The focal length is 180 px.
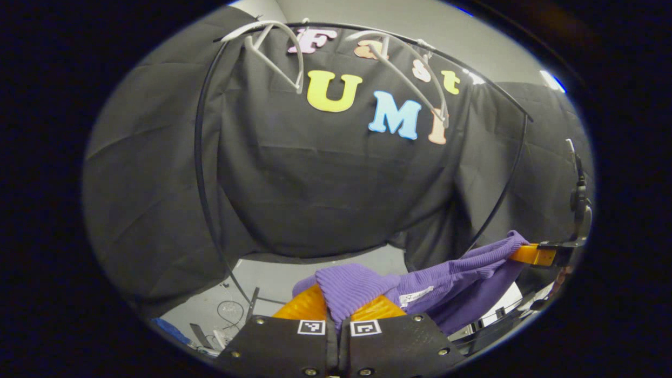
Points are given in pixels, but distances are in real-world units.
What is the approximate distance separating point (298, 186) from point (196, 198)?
68.1 cm

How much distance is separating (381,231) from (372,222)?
14.8 centimetres

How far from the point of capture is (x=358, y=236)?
131.6 cm

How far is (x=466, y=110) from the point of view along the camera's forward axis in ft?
3.09

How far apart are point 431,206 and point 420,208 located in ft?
0.32

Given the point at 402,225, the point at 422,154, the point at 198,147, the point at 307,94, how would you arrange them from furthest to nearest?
1. the point at 402,225
2. the point at 422,154
3. the point at 307,94
4. the point at 198,147

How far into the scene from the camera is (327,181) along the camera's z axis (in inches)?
44.11

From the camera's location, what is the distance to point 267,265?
45.63 inches

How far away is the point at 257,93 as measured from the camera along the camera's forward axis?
831 mm

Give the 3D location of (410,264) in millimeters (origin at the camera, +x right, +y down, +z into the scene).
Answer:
(676, 765, 1310)

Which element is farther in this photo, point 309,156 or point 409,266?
point 409,266

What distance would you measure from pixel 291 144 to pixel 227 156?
43.8cm

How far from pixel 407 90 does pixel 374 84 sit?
25.4cm

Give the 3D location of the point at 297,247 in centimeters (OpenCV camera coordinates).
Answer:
(-30.9, 52.8, 128.6)

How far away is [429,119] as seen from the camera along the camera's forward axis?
1.02m

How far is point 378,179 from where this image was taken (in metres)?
1.16

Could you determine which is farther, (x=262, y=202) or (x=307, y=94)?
(x=262, y=202)

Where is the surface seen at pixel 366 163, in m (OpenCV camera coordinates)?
(0.201, -0.188, 1.111)

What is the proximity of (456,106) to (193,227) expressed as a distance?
2087 millimetres

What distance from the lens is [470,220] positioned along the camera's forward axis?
3.185 ft

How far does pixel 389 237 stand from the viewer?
1415 millimetres

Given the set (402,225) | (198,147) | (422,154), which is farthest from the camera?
(402,225)

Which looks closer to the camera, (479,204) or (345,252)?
(479,204)
